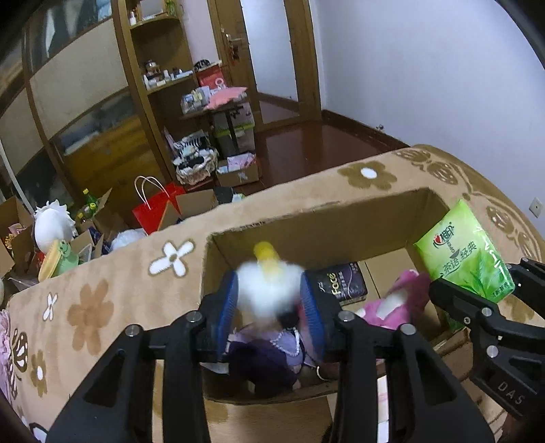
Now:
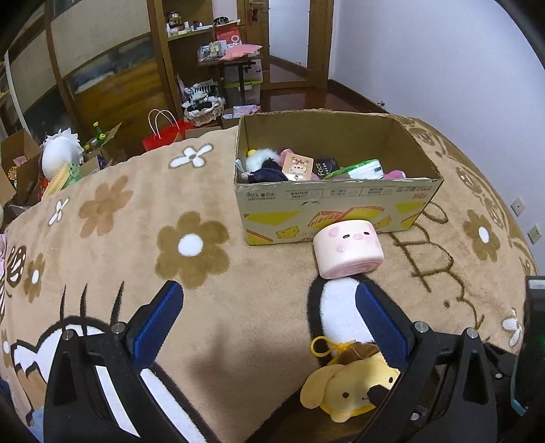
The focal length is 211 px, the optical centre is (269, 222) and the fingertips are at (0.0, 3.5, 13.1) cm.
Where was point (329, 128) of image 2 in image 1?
[343, 226]
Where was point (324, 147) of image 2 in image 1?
[339, 247]
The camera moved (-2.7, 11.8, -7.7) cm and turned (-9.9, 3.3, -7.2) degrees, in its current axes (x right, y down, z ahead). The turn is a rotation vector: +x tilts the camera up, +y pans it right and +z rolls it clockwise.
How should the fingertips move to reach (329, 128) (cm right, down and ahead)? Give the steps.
Match in image 1: (343, 226)
Lens distortion: too large to triangulate
Depth ≈ 28.3 cm
Right of the camera ≈ 8.9 cm
Down from the camera ≈ -14.1 cm
Offset = (right, down, depth) - fingertips = (8.9, -14.1, 28.3) - (0.0, 3.5, 13.1) = (8.9, -17.6, 15.2) cm
Between the fingers? no
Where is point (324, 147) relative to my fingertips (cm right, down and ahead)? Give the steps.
Match in image 1: (339, 247)
Lens distortion: too large to triangulate
Depth ≈ 31.0 cm
Right of the camera ≈ 8.6 cm
Down from the camera ≈ -11.9 cm
Offset = (right, down, depth) - fingertips = (8.6, -11.9, 31.0) - (0.0, 3.5, 13.1) = (8.6, -15.4, 17.9) cm
Between the fingers? no
